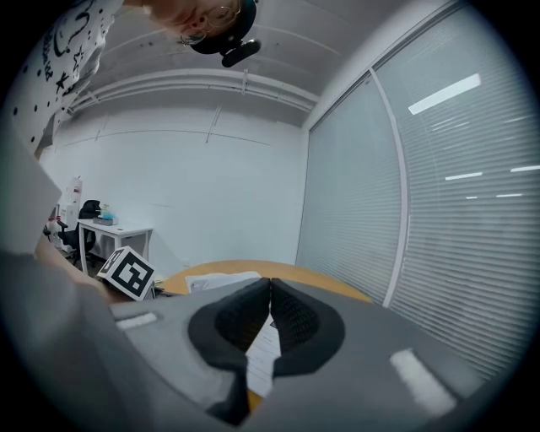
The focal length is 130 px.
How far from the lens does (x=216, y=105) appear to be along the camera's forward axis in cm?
152.2

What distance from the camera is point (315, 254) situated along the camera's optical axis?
114.6 centimetres

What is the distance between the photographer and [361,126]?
2.417ft

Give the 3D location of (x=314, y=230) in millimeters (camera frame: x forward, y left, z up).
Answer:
(1231, -428, -149)

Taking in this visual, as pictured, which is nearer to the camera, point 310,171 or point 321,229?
point 321,229

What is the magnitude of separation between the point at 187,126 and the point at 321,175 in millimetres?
1945

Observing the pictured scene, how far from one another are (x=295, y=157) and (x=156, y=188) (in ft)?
6.508

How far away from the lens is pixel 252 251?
1.582 m

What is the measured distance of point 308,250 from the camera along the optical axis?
1.266 metres

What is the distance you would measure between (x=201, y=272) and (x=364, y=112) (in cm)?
156.8

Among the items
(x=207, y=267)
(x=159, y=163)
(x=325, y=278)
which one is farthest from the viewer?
(x=159, y=163)

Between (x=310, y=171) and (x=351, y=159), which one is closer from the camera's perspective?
(x=351, y=159)

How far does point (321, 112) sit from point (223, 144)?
4.362 ft

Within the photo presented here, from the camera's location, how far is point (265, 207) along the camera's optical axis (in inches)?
64.22

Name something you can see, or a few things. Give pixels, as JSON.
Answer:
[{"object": "book", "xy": [221, 278]}]

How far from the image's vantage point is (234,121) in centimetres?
159.2

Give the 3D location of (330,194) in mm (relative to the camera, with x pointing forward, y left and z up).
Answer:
(1067, -524, 190)

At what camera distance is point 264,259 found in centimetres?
159.4
